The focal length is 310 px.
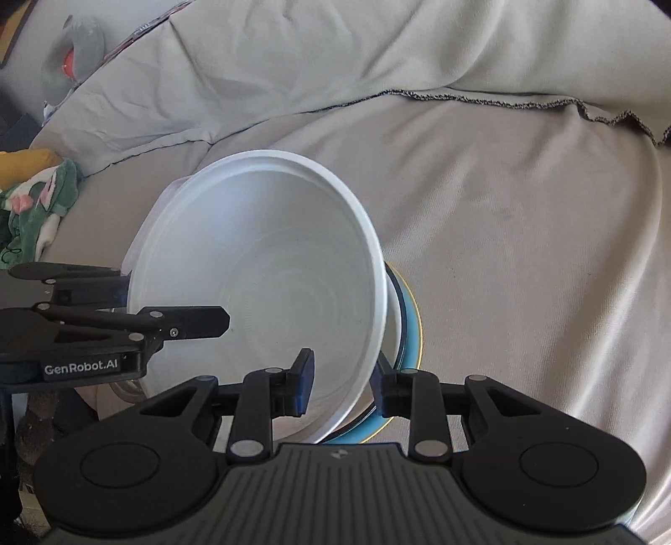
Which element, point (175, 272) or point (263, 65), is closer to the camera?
point (175, 272)

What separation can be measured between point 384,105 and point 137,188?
0.520 metres

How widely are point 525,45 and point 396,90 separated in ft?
0.714

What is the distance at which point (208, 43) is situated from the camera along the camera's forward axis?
408 millimetres

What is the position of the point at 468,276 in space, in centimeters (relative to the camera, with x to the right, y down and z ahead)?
(10.8, -0.3, 24.6)

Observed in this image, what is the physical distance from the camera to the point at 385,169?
334mm

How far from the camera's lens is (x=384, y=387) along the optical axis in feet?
0.315

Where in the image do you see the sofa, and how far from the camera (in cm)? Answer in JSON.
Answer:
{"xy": [524, 235], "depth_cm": 24.6}

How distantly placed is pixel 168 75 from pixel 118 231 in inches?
13.46

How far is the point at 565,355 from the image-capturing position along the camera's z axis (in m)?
0.187

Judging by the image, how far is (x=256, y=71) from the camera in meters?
0.449

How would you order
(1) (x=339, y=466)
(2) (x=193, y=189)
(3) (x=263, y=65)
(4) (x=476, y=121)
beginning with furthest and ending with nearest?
(3) (x=263, y=65) > (4) (x=476, y=121) > (2) (x=193, y=189) > (1) (x=339, y=466)

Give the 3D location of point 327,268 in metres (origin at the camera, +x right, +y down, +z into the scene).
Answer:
(-0.005, -0.006, 0.146)

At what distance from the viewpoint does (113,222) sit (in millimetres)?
506

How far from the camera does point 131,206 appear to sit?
0.515 meters

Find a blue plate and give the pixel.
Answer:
(413,327)

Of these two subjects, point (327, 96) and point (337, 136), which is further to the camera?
point (327, 96)

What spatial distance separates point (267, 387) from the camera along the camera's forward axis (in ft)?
0.265

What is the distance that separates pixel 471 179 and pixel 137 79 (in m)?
0.716
